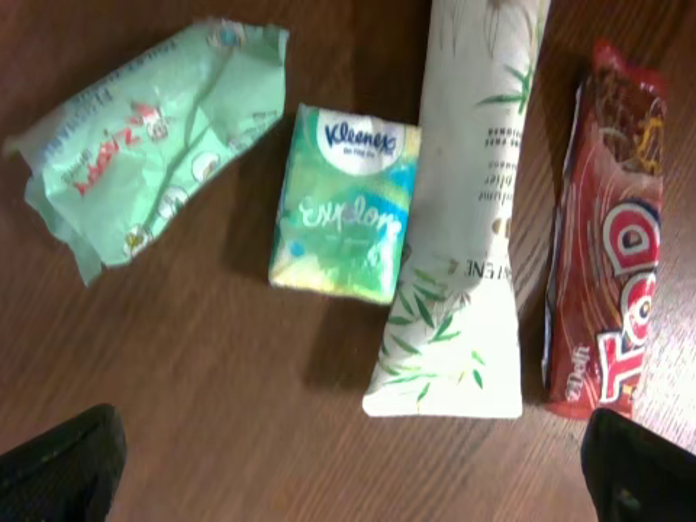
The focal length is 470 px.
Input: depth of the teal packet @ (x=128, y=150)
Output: 16.3 cm.
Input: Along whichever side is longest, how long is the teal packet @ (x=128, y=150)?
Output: 10.5 cm.
